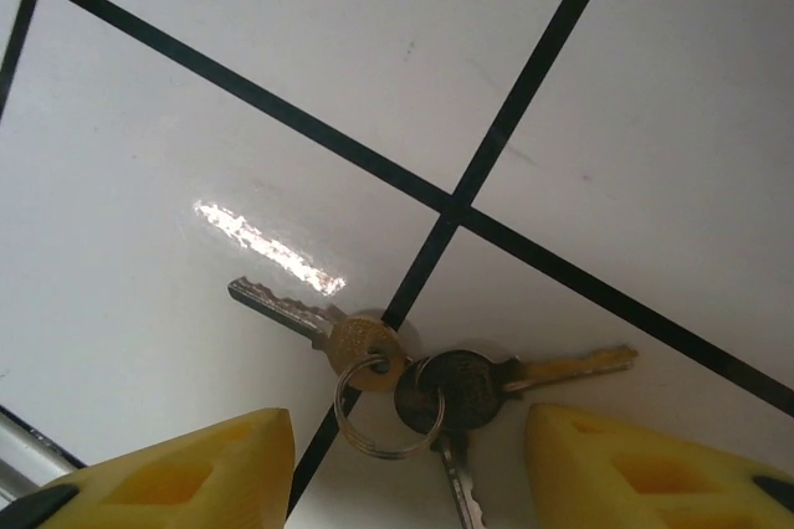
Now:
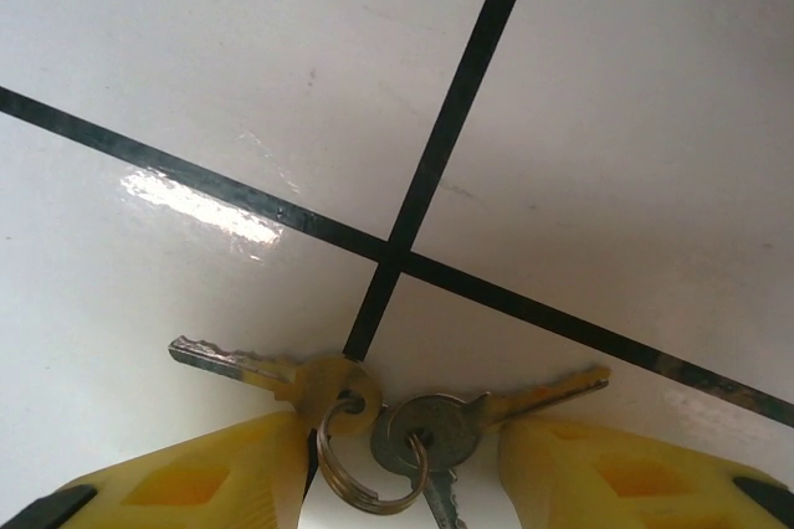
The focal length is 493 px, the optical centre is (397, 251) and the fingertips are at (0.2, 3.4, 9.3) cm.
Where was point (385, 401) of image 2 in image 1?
[418, 354]
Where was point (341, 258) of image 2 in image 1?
[407, 206]
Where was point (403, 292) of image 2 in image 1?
[457, 245]
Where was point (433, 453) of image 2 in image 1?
[454, 411]
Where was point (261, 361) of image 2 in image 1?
[305, 312]
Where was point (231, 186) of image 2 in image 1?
[327, 132]
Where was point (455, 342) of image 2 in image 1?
[496, 300]
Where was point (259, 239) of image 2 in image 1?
[339, 180]
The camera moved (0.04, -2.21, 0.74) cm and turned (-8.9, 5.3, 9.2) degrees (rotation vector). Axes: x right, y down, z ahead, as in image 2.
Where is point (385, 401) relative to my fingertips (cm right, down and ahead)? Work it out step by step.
Match in image 1: (418, 354)
Lens distortion: small
With the camera's turn undone = (418, 354) rotated by (8.9, -5.3, -9.2) degrees = (382, 275)
Disparity in y = 275 - 401 = -126 px
Pixels from centre = 275 - 251 = 24 px
Depth = (focal length × move down - pixels from centre × move ahead) / disparity = (493 × (-2.21) - 24 × 0.74) / (-126) = (-1089.53 - 17.76) / (-126) = -1107.29 / (-126) = 8.8 cm
Right of the camera = (x - centre x) × depth / focal length = (385 - 397) × 8.8 / 493 = -0.2 cm
Down from the camera = (y - centre y) × depth / focal length = (401 - 251) × 8.8 / 493 = 2.7 cm
Offset = (right, down, depth) - fingertips = (-0.2, 2.7, 8.8) - (0.2, 3.4, 9.3) = (-0.4, -0.7, -0.5) cm
Would closing now pinch that exact spot? yes
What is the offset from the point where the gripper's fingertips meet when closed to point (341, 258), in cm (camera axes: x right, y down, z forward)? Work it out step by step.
Match in image 1: (407, 206)
Lens distortion: small
With the camera's turn undone = (407, 206) rotated by (8.9, -5.3, -9.2) degrees = (347, 130)
Disparity in y = 130 - 258 = -128 px
Pixels from centre = 130 - 251 = -121 px
Depth = (focal length × move down - pixels from centre × move ahead) / disparity = (493 × (-2.21) - (-121) × 0.74) / (-128) = (-1089.53 - (-89.54)) / (-128) = -999.99 / (-128) = 7.8 cm
Right of the camera = (x - centre x) × depth / focal length = (341 - 397) × 7.8 / 493 = -0.9 cm
Down from the camera = (y - centre y) × depth / focal length = (258 - 251) × 7.8 / 493 = 0.1 cm
Offset = (right, down, depth) - fingertips = (-0.9, 0.1, 7.8) - (0.2, 3.4, 9.3) = (-1.1, -3.3, -1.5) cm
Would closing now pinch that exact spot? no
